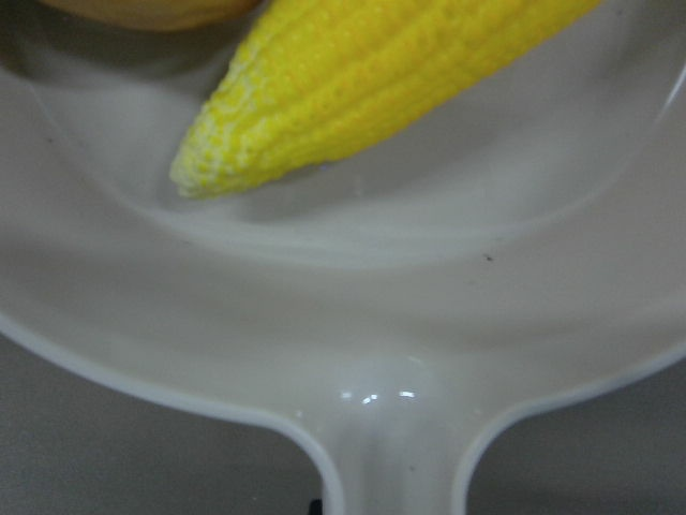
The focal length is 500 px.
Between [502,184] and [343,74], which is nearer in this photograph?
[343,74]

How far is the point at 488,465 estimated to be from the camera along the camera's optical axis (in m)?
0.189

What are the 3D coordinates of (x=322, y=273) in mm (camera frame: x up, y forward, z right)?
(-4, 153, -7)

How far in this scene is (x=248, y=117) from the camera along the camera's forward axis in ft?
0.379

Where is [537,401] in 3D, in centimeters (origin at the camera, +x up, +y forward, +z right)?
(-2.9, 10.3, 4.0)

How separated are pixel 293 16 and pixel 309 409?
84 mm

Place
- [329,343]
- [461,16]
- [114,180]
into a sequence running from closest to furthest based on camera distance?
[461,16], [329,343], [114,180]

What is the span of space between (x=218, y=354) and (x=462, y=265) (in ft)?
0.267

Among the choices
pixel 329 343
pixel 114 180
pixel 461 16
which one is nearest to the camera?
pixel 461 16

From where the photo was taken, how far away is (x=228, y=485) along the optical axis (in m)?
0.181

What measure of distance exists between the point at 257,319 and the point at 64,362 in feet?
0.151

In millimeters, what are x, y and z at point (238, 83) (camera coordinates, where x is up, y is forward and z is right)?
(41, 114, -24)

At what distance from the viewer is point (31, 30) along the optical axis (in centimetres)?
13.5

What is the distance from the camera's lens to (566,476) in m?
0.193

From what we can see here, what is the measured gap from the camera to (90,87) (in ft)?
0.461

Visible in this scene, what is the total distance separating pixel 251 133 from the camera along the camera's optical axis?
11.7 cm

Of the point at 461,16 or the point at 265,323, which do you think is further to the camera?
the point at 265,323

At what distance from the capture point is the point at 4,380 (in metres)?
0.163

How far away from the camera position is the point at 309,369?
0.117 metres

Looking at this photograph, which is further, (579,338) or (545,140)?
(545,140)

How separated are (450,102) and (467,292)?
58 millimetres

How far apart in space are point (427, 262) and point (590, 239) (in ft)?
0.159

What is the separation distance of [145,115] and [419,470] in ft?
0.392
